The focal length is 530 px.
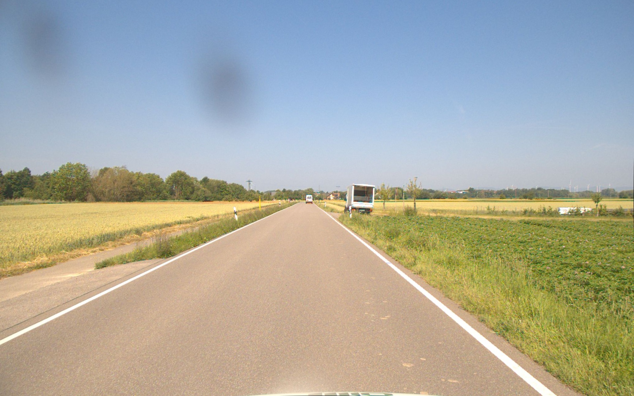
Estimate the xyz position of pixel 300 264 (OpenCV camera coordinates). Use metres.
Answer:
(-0.49, 1.49, 11.93)

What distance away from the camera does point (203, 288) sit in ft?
29.8

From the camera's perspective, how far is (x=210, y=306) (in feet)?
25.0

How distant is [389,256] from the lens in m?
13.8

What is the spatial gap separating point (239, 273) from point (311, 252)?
12.2ft

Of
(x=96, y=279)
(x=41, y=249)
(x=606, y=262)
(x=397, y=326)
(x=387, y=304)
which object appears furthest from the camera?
(x=41, y=249)

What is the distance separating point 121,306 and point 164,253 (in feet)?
22.1

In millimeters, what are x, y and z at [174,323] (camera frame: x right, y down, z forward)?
(-1828, 1526, 6614)

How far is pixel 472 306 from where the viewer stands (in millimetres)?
7409

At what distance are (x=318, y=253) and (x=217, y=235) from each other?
853 centimetres

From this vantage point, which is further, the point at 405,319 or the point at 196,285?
the point at 196,285

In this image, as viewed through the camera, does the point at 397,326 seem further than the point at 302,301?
No

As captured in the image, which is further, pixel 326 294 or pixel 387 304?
pixel 326 294

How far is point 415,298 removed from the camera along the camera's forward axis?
8087mm

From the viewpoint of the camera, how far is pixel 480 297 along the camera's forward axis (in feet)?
25.0

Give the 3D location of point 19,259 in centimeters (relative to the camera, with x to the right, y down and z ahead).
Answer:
(-959, 196, 1688)

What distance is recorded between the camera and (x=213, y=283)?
9610mm

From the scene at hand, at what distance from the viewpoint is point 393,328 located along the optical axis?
6214 millimetres

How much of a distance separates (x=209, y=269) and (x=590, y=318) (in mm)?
7779

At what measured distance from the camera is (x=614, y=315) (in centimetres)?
583

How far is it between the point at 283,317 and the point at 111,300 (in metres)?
3.31

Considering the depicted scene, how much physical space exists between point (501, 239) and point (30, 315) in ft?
54.5

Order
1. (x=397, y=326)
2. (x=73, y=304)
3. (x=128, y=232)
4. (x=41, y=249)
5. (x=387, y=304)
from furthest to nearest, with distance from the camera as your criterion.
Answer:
(x=128, y=232), (x=41, y=249), (x=73, y=304), (x=387, y=304), (x=397, y=326)
